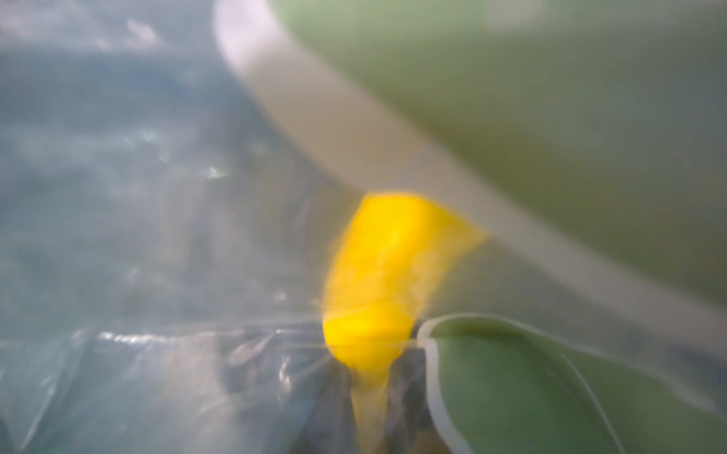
(1) How far off is the spot at pixel (429,436) from whoever took this picture?
1: 1.7 inches
2: 2.8 inches
Solution: 2
(2) depth from camera for the spot at pixel (349,355)
1: 5.7 inches
2: 0.9 inches
3: 3.1 inches
4: 1.7 inches
Solution: 3
(3) Can you measure the spot at pixel (361,362) to the spot at pixel (330,380)? [inches]
Solution: 0.4 inches
(4) distance camera the spot at pixel (361,362)
1: 8.8 inches
2: 4.3 inches
3: 3.0 inches
4: 6.1 inches
Solution: 3
(5) Checking: how far is the spot at pixel (395,408) from my camera right now?
1: 2.5 inches
2: 13.1 inches
3: 4.4 inches
4: 7.6 inches
Solution: 1
